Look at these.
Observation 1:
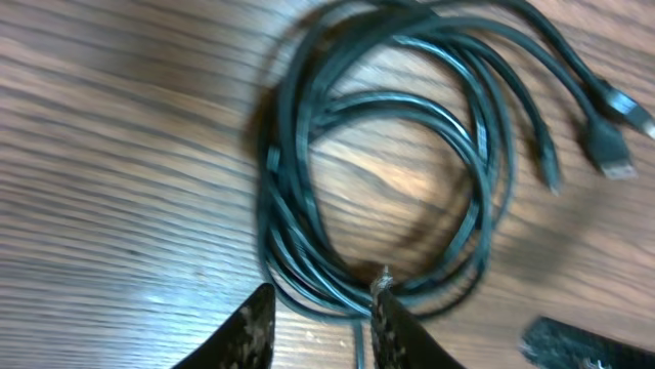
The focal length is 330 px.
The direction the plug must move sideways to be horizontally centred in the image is left.
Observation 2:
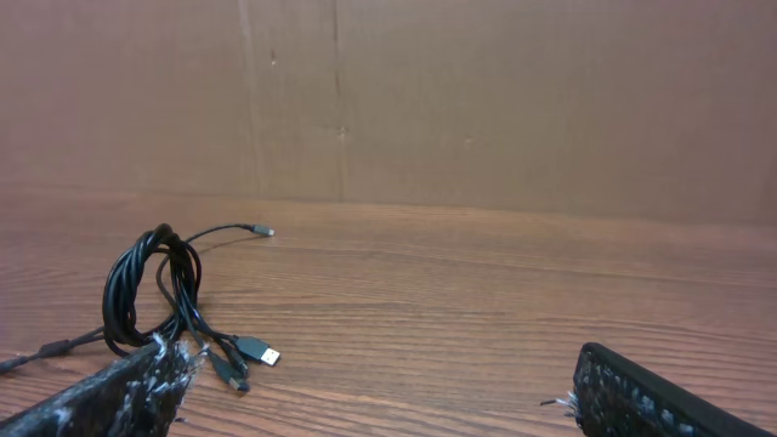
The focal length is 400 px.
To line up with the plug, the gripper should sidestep left.
